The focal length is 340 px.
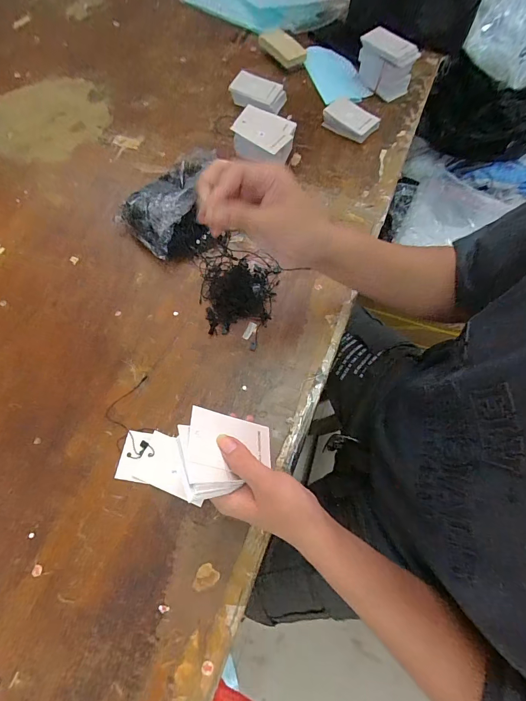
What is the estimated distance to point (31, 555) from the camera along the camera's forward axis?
1.098ft

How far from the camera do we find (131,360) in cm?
41.4

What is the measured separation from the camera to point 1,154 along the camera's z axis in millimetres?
551

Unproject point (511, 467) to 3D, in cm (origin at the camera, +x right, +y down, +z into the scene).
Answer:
(17.5, 8.2, 24.1)

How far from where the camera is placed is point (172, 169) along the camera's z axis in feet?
1.610

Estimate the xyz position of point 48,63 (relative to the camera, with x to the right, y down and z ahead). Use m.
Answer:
(-0.388, -0.520, 0.619)

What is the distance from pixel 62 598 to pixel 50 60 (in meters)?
0.834

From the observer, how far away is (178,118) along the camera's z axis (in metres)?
0.581

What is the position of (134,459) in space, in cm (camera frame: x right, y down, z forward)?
(-13.8, 11.7, 36.8)

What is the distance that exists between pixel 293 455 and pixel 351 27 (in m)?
0.782

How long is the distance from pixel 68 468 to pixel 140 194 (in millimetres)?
358

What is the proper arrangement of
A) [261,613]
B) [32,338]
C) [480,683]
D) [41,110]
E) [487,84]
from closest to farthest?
[480,683] → [32,338] → [261,613] → [41,110] → [487,84]

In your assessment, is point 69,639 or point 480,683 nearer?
point 480,683

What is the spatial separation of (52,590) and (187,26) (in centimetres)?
97.6

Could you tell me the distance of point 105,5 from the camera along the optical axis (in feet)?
2.333

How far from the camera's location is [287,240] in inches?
11.85

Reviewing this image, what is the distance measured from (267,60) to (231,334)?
1.869 feet

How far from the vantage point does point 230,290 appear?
0.443 metres

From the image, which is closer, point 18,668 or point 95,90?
point 18,668

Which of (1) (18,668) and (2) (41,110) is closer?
(1) (18,668)

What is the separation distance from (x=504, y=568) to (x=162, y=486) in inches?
11.66

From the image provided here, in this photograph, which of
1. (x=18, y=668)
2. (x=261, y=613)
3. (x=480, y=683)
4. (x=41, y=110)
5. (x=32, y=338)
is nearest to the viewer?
(x=480, y=683)

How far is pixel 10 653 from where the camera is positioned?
306 mm
